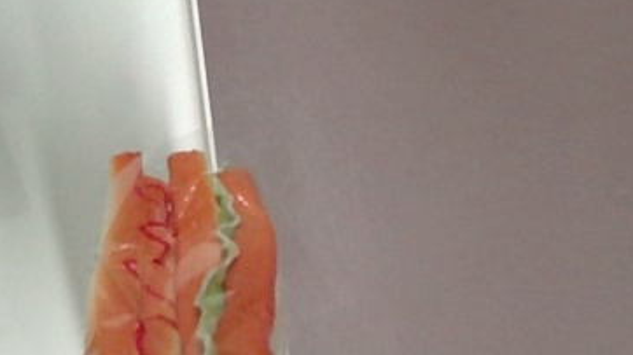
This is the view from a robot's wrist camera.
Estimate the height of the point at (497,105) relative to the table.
0.0in.
